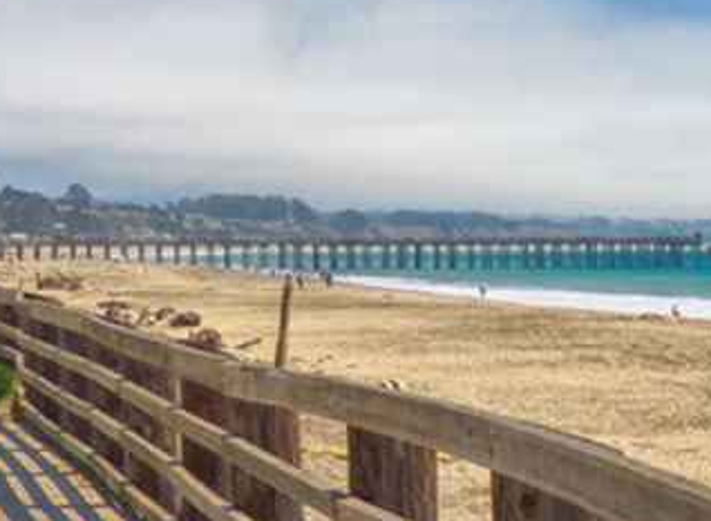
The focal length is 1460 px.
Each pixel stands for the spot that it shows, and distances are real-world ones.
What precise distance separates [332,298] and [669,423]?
43390 millimetres

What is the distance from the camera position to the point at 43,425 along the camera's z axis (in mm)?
13495

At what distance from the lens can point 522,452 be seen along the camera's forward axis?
4612 millimetres

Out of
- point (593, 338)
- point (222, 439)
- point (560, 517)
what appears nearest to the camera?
point (560, 517)

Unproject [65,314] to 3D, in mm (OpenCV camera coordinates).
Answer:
(-2412, 440, 12352)

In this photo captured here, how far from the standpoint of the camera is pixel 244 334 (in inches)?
1354

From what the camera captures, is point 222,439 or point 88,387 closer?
point 222,439

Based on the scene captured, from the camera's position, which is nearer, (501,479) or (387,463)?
(501,479)

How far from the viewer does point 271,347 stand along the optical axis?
29708 mm

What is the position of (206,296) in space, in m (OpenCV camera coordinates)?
(-6.10, 1.44, 60.70)

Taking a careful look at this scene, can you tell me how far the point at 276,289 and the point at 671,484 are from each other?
69.5 m

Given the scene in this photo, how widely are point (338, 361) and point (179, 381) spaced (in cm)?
1845

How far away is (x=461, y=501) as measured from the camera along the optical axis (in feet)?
37.9

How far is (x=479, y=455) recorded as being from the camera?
488cm

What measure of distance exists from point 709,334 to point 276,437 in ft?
96.6

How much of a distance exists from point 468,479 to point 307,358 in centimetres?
1484

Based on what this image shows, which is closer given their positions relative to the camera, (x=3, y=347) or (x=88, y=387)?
(x=88, y=387)

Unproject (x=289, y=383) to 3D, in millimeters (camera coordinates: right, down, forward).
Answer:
(-299, 555, 6753)

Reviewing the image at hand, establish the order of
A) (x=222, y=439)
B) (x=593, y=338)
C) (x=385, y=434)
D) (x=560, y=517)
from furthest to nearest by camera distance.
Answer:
(x=593, y=338) → (x=222, y=439) → (x=385, y=434) → (x=560, y=517)

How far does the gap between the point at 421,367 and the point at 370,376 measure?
292cm

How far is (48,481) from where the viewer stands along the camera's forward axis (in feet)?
35.6

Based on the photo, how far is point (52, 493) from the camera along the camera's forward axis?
10.4 meters

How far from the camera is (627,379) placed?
77.4ft
